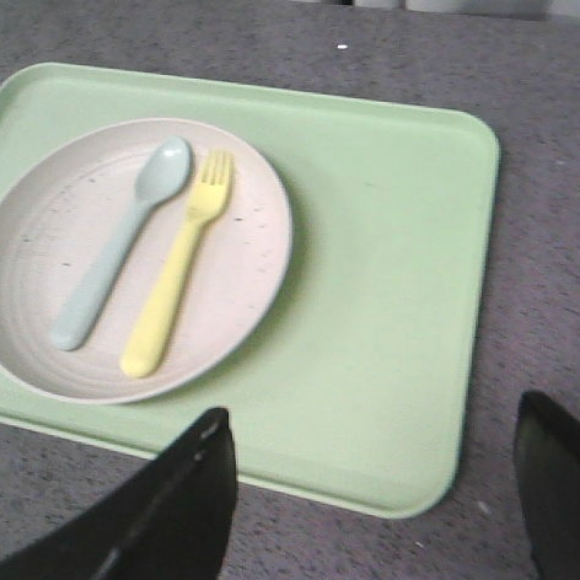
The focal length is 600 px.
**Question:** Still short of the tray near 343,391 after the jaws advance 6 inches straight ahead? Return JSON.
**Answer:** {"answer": true}

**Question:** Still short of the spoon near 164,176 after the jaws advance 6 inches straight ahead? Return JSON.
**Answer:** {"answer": true}

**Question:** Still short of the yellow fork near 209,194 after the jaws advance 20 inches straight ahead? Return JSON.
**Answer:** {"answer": false}

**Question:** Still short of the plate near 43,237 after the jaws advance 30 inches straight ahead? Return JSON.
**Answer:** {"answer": false}

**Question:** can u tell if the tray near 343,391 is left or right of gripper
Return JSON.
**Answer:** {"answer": "left"}

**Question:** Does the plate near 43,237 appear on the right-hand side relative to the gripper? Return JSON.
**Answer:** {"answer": false}

